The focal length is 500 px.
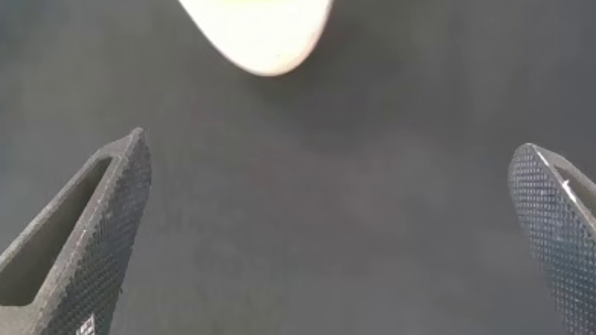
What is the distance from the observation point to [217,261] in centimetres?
27.7

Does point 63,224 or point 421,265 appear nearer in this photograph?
point 63,224

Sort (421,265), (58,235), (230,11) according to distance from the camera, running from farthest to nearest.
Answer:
(421,265)
(230,11)
(58,235)

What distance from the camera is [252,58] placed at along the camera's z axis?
0.26 meters

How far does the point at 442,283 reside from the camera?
0.27m

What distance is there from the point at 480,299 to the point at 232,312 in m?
0.14

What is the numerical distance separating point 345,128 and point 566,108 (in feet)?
0.42

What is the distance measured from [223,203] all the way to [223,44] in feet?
0.29

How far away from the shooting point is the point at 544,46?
0.29m

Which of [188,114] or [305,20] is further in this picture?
[188,114]

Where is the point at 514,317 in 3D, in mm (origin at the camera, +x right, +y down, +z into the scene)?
(116, 81, 263)

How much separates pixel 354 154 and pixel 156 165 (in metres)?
0.12

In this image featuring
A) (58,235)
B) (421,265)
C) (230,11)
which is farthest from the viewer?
(421,265)

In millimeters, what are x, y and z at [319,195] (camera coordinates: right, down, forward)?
(12, 16, 280)

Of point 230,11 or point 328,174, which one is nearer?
point 230,11

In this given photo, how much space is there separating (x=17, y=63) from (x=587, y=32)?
34.5 centimetres

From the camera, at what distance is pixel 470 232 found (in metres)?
0.27

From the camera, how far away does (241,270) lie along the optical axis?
27.5 centimetres

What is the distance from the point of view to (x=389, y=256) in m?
0.27

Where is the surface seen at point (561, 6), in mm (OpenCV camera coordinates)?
(157, -96, 295)

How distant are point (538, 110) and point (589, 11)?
0.07 meters

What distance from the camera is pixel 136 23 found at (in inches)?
12.09

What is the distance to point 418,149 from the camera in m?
0.28
